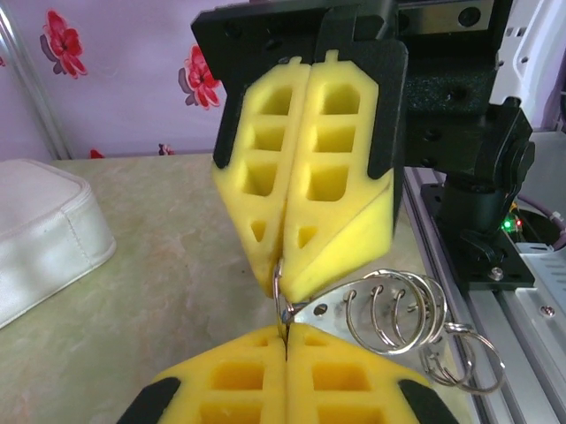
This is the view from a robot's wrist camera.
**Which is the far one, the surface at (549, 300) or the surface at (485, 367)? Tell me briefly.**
The surface at (549, 300) is further away.

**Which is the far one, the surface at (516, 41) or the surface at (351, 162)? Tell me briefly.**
The surface at (516, 41) is further away.

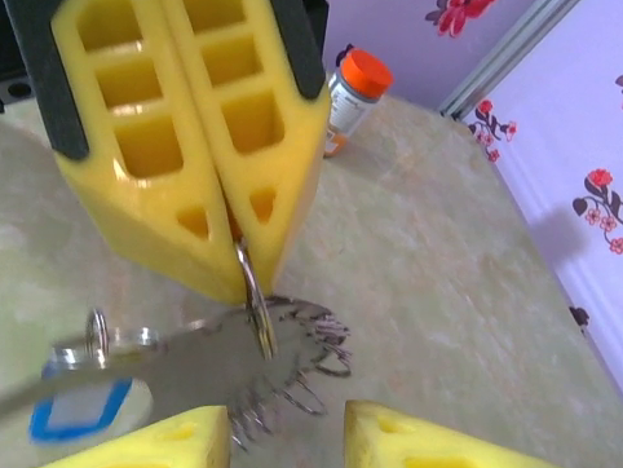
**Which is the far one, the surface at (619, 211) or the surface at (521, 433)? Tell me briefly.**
The surface at (619, 211) is further away.

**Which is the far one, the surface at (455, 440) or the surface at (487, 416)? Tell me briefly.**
The surface at (487, 416) is further away.

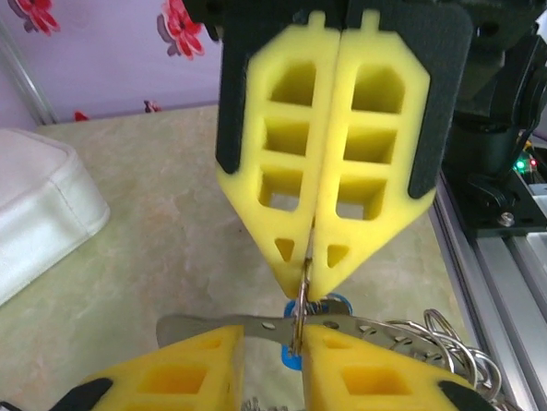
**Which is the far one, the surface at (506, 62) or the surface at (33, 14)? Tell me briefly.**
The surface at (33, 14) is further away.

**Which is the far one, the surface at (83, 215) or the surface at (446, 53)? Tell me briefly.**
The surface at (83, 215) is further away.

